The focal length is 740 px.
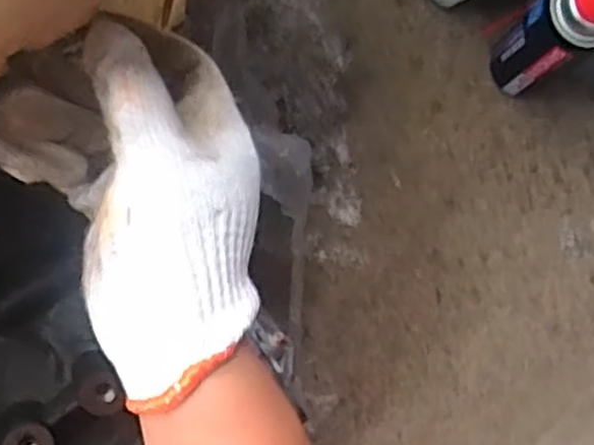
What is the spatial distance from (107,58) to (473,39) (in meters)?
0.467

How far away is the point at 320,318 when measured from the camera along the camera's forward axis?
0.646m

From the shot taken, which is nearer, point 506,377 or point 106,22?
point 106,22

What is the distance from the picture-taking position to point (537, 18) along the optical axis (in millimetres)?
569

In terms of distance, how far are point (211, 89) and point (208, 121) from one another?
0.016 m

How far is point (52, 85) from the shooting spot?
30.8cm

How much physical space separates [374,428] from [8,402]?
0.347m

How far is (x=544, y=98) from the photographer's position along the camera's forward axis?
2.242 ft

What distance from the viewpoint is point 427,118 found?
66.7 centimetres

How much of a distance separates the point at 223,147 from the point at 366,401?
1.312 ft

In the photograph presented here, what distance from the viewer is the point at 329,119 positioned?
2.188 ft

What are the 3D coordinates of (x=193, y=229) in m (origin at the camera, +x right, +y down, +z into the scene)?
(-0.038, 0.003, 0.279)

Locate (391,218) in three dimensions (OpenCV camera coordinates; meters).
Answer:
(0.085, -0.003, 0.664)

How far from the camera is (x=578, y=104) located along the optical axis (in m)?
0.685

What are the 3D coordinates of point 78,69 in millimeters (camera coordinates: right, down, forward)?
(-87, -61, 310)

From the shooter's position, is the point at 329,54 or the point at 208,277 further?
the point at 329,54

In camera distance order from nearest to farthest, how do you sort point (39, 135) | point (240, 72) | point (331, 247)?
point (39, 135)
point (240, 72)
point (331, 247)

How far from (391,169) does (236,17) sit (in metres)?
0.193

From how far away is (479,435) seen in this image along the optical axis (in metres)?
0.651

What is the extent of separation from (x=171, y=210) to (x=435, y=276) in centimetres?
41.9

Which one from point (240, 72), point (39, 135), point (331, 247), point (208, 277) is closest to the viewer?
point (208, 277)

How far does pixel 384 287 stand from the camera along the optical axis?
25.87 inches

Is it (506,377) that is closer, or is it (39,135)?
(39,135)
